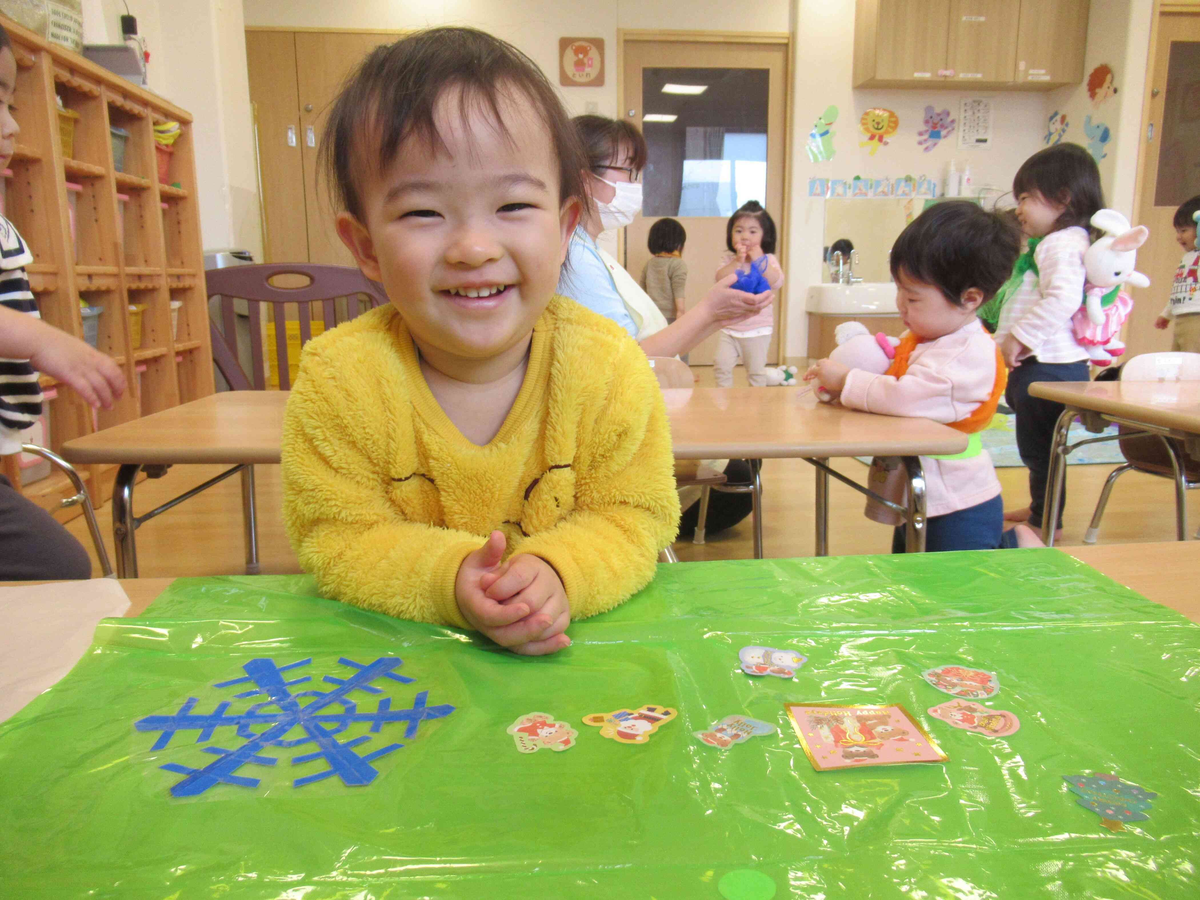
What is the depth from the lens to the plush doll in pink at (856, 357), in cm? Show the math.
Edge pixels: (854, 321), (827, 402)
Real size across the line of sight: about 17.9 cm
Size in pixels = sqrt((854 - 827)^2 + (402 - 321)^2) = 85 px
Focal length: about 810 px
Depth = focal length * real size / size in pixels = 810 * 17.9 / 85 = 170.6 cm
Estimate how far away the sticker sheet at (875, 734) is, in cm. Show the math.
Edge pixels: (785, 704), (947, 759)
Real size across the line of sight: about 9.6 cm
Size in pixels = sqrt((947 - 785)^2 + (759 - 704)^2) = 171 px
Depth = focal length * real size / size in pixels = 810 * 9.6 / 171 = 45.5 cm
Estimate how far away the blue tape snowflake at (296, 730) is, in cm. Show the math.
Edge pixels: (135, 728), (455, 708)
Real size across the line of sight: about 18.6 cm
Size in pixels = sqrt((455 - 135)^2 + (728 - 708)^2) = 321 px
Depth = focal length * real size / size in pixels = 810 * 18.6 / 321 = 46.9 cm
